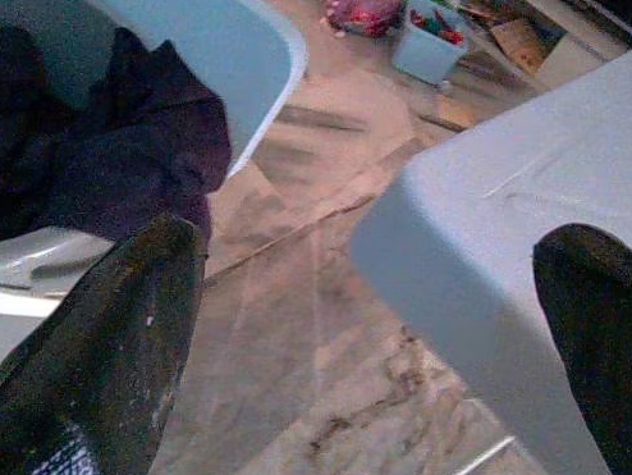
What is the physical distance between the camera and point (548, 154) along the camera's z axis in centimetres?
22.5

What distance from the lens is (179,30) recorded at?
45.0 cm

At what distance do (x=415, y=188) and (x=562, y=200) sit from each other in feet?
0.229

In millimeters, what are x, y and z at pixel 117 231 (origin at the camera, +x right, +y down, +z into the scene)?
(-112, -4, 298)

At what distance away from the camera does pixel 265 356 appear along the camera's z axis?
0.950m

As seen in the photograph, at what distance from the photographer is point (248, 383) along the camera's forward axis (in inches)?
35.82

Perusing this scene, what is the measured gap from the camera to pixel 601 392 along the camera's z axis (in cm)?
8.2

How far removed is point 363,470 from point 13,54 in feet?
2.567

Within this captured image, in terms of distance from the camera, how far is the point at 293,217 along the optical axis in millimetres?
1185

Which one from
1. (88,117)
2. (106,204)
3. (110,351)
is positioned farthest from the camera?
(88,117)

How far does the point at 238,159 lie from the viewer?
0.487 m

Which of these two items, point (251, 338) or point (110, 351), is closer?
point (110, 351)

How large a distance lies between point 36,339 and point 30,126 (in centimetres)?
41.7

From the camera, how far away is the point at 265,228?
3.716 feet

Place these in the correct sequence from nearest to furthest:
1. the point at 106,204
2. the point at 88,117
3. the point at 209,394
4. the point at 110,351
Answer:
the point at 110,351 → the point at 106,204 → the point at 88,117 → the point at 209,394

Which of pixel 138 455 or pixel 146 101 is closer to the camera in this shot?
pixel 138 455

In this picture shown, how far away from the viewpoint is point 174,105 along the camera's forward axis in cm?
35.6

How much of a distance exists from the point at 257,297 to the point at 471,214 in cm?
86.5

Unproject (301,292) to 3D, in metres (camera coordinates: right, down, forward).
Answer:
(-0.029, 0.109, 1.066)

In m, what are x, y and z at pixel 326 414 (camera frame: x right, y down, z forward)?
(0.019, 0.306, 0.929)

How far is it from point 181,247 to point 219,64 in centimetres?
39.6

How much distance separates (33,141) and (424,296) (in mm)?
319
